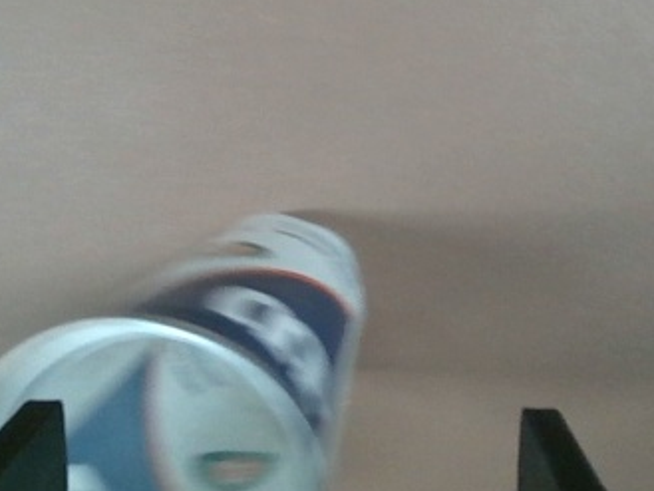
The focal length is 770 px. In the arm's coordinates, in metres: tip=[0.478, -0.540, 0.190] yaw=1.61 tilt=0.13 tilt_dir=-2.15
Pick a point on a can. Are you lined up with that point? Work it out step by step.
Can: at (201, 398)
Where the gripper would land: (297, 442)
Error right in the picture ≈ -0.026 m
Error up in the picture ≈ 0.004 m
Picture right, in the arm's axes = (cos(yaw), sin(yaw)) = (cos(1.61), sin(1.61)) = (-0.039, 0.999)
Picture up, in the arm's axes = (-sin(yaw), cos(yaw)) = (-0.999, -0.039)
Move = error right × picture right + error up × picture up = -0.026 × (-0.039, 0.999) + 0.004 × (-0.999, -0.039) = (-0.003, -0.026) m
Goal = tip + move = (0.478, -0.540) + (-0.003, -0.026) = (0.475, -0.566) m
Distance to move = √((-0.003)² + (-0.026)²) = 0.026 m
Lined up (within 0.02 m)? 0.026 ≥ 0.02, so no
